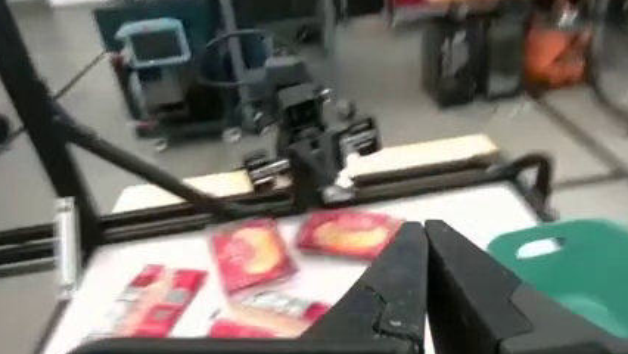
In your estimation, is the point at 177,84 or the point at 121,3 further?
the point at 177,84

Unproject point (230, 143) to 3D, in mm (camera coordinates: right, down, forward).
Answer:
(-470, -194, 2833)

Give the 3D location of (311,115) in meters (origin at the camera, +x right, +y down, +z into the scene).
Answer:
(-0.001, -0.079, 0.618)

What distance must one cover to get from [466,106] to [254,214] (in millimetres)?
2445

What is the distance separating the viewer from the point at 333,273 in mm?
701

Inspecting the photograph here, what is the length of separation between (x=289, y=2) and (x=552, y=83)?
1937 mm

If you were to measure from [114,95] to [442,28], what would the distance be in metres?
2.384

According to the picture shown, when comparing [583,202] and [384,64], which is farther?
[384,64]

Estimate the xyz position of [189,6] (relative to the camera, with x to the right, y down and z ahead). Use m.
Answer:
(-0.649, -0.901, 2.578)

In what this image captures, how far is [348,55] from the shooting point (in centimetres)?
405.2

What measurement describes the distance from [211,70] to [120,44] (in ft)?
1.606

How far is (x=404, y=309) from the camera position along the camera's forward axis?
2.55 inches

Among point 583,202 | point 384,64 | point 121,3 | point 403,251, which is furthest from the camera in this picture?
point 384,64

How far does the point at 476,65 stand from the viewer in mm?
2907

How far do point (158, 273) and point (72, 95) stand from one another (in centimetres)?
344.1

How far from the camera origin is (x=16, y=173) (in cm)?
287.5

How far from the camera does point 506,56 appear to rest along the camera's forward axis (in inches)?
113.99

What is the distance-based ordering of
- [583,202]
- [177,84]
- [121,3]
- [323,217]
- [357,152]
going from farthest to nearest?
[177,84] > [121,3] > [583,202] > [323,217] > [357,152]

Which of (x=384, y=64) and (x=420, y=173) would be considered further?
(x=384, y=64)

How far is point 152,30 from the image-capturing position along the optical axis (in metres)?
2.584

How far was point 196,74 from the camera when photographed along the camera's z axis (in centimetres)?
283.4

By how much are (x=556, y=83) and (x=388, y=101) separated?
44.53 inches

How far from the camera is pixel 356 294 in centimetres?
7.0
